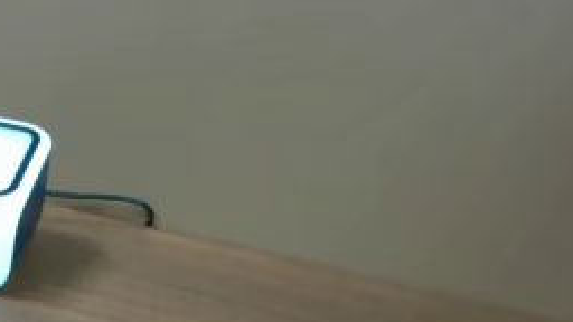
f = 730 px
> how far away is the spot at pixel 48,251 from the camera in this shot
Maybe 544 mm.
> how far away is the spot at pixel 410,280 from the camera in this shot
Maybe 640 mm.
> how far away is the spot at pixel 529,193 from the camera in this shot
Maybe 612 mm.
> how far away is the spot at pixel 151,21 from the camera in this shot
Maybe 585 mm.
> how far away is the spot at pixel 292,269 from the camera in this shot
Maybe 616 mm.
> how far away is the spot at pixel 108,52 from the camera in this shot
Maybe 594 mm.
